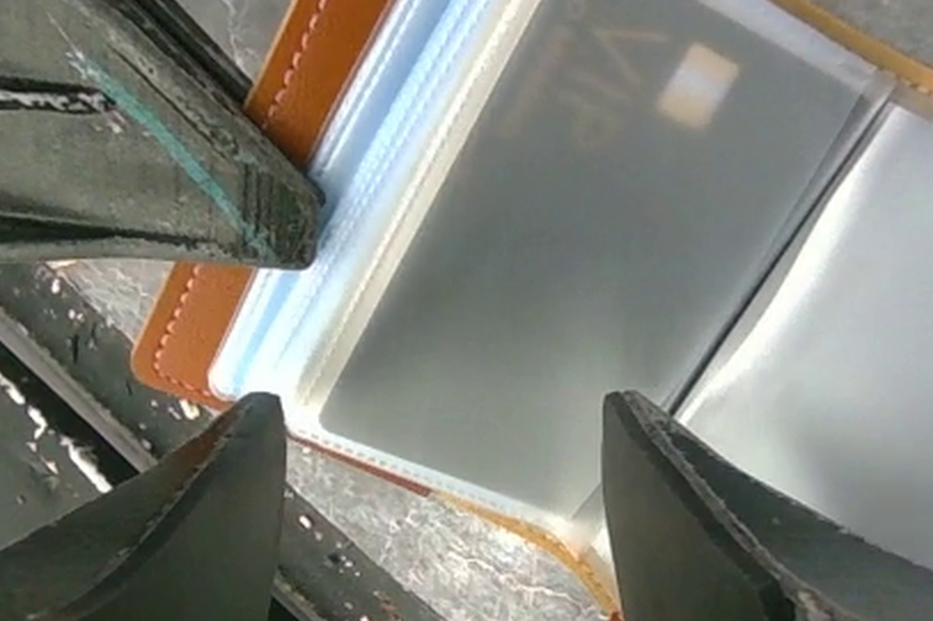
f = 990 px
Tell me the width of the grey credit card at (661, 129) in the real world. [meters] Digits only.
0.048
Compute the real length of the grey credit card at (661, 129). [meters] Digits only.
0.083
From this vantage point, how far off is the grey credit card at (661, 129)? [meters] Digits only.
0.142
